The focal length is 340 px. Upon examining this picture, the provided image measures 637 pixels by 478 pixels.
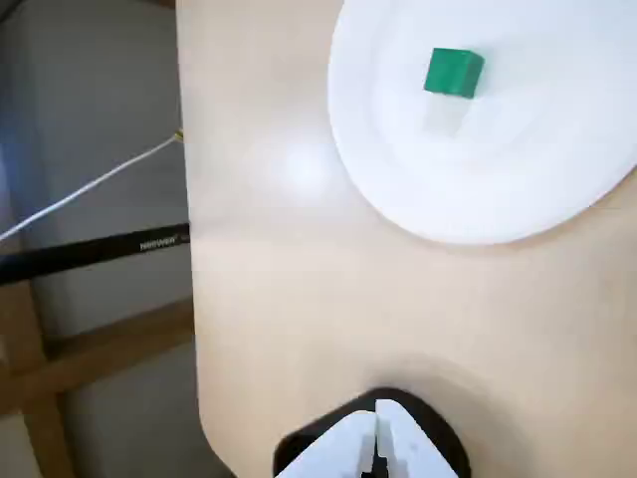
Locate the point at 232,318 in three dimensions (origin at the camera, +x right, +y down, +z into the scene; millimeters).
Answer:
(-63, 61, 372)

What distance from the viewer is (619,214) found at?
0.158 metres

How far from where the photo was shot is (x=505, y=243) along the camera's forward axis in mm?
188

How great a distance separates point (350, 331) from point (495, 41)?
19.9 centimetres

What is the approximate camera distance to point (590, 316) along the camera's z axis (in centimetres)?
17.1

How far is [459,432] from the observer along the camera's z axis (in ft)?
0.764

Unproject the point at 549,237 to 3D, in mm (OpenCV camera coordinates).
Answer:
(132, -12, 176)

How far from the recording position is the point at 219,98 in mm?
307

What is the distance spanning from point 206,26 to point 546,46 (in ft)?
0.845

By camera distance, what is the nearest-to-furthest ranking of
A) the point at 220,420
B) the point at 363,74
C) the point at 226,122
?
the point at 363,74, the point at 226,122, the point at 220,420

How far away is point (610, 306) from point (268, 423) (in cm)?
31.9

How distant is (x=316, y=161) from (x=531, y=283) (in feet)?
0.512

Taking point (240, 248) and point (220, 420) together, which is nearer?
point (240, 248)

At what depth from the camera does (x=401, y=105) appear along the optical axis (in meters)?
0.204

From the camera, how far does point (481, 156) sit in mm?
184

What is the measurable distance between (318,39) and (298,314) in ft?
0.685

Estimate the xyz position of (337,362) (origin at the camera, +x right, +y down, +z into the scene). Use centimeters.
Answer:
(3.9, 8.4, 28.7)

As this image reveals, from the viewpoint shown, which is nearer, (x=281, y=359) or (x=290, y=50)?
(x=290, y=50)

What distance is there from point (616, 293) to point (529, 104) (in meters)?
0.100

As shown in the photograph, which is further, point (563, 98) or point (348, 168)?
point (348, 168)

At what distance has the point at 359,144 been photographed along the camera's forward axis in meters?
0.223

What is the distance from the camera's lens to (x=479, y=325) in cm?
20.5

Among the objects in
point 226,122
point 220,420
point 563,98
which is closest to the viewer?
point 563,98
